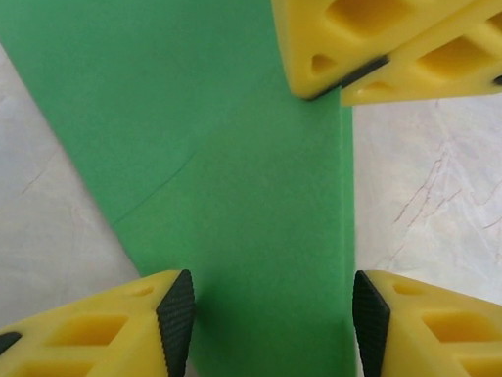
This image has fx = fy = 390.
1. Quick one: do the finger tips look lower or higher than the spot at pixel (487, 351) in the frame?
higher
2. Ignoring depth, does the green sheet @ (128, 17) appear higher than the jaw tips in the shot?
yes
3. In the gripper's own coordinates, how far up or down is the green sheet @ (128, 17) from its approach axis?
up: 0.055 meters
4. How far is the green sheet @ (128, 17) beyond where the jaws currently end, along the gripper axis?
0.064 meters
